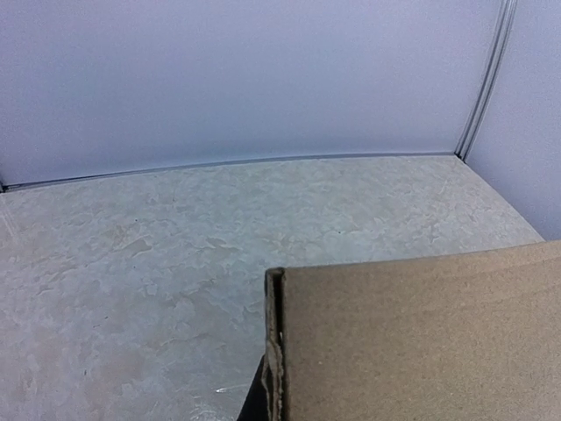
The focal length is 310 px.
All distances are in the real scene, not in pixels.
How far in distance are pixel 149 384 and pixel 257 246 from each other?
23.3 cm

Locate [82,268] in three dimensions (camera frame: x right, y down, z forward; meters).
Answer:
(-0.268, 0.078, 0.355)

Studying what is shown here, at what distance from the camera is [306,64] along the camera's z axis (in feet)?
1.759

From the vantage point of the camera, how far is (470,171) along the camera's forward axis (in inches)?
27.44

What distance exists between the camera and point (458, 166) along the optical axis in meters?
0.709

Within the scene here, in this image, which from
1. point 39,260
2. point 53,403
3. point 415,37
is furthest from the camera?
point 415,37

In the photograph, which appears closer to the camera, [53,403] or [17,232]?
[53,403]

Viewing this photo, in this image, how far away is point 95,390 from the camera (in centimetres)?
23.8

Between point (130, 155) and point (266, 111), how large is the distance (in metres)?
0.282

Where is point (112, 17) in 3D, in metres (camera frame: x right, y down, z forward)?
(-0.272, -0.311, 0.380)

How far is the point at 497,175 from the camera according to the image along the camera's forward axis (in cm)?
70.0

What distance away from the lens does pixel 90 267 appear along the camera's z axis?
0.358 meters

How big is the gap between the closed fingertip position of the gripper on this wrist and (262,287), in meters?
0.284

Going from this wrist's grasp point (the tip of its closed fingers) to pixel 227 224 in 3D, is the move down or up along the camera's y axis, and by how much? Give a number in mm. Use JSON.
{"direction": "up", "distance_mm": 31}

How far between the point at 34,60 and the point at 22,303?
1.302 feet

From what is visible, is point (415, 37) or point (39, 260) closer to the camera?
point (39, 260)

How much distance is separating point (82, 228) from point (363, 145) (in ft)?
1.983

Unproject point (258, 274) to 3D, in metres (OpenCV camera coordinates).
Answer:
(-0.030, 0.081, 0.390)

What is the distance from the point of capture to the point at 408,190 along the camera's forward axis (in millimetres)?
584

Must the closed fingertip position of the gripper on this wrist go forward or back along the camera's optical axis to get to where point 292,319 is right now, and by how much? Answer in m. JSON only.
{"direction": "back", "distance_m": 0.039}

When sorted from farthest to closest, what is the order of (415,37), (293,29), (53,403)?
(415,37), (293,29), (53,403)

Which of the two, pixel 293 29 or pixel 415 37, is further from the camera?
pixel 415 37

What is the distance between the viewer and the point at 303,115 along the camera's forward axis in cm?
60.8

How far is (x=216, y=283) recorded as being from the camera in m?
0.369

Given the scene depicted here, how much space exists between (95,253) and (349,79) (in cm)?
55.2

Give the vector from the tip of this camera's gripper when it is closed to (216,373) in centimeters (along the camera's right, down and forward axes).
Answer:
(-6.8, 11.4, 18.7)

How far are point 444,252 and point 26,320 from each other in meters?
0.612
